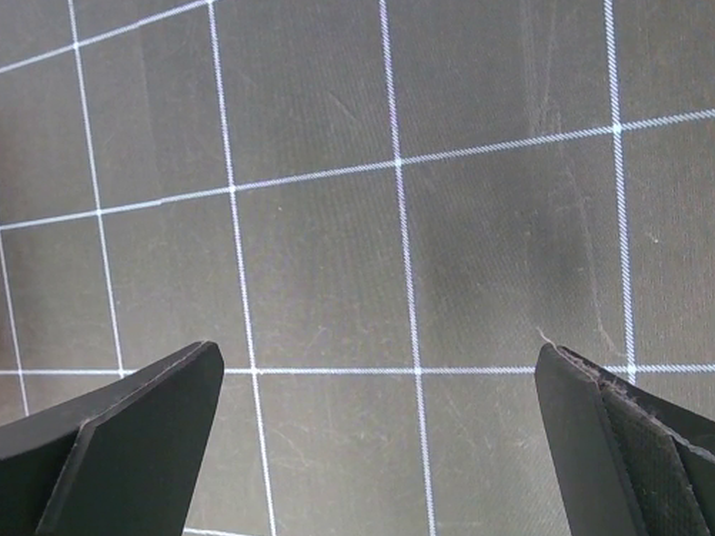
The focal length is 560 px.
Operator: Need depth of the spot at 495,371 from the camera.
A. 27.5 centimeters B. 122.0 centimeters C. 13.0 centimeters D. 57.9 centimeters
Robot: A. 27.5 centimeters
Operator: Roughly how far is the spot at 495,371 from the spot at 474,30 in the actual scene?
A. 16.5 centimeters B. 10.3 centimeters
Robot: A. 16.5 centimeters
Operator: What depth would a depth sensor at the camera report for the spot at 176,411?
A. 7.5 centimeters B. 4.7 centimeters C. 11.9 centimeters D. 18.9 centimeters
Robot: C. 11.9 centimeters
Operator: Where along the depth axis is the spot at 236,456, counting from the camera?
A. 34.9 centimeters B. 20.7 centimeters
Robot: A. 34.9 centimeters
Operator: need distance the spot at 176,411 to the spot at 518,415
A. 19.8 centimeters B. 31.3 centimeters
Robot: A. 19.8 centimeters
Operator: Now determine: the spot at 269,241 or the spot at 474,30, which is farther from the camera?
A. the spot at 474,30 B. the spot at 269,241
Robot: B. the spot at 269,241
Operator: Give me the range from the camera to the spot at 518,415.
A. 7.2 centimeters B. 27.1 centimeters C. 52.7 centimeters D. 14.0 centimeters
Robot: B. 27.1 centimeters
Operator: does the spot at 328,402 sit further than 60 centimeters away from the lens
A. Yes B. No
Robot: B. No
